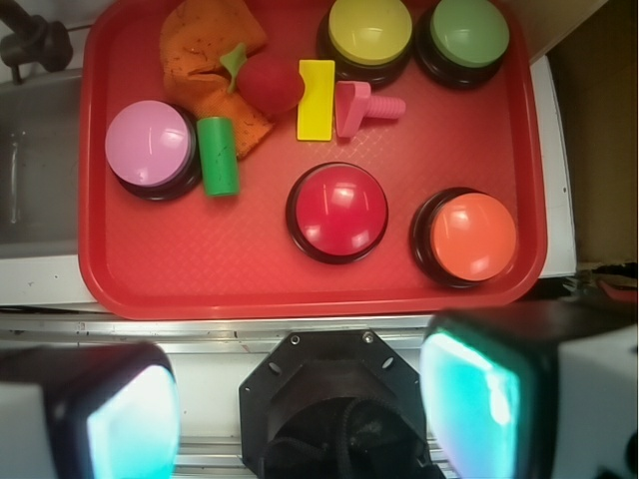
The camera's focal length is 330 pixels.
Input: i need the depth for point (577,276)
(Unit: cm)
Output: Roughly 29.6 cm.
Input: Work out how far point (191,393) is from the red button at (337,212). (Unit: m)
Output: Around 0.198 m.
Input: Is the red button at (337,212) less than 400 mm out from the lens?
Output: yes
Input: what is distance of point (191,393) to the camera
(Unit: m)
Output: Point (191,393) sits about 0.277 m away.
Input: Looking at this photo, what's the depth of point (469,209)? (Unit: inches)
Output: Approximately 10.2 in.
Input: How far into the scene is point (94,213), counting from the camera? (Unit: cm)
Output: Point (94,213) sits about 27.6 cm away.
